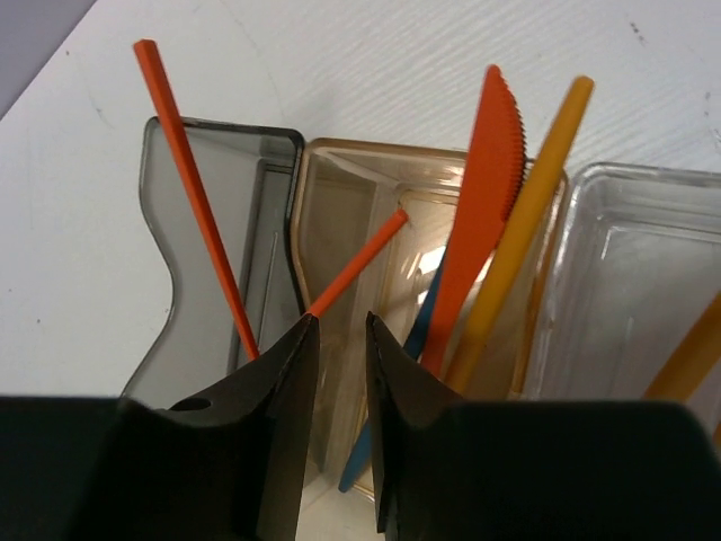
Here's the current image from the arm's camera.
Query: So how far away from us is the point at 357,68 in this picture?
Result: 20.3 centimeters, roughly.
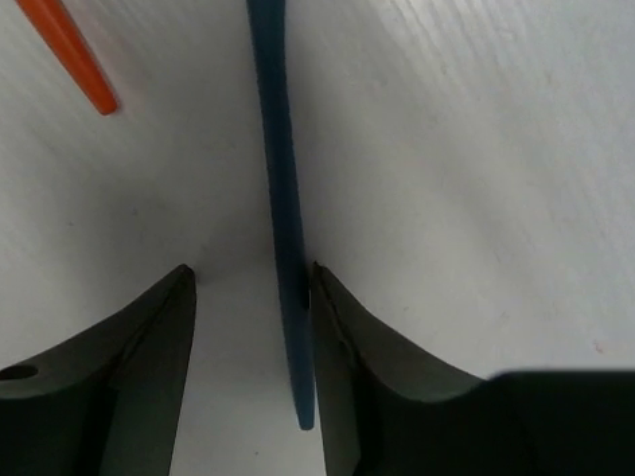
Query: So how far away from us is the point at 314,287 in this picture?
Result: 13.3 centimeters, roughly.
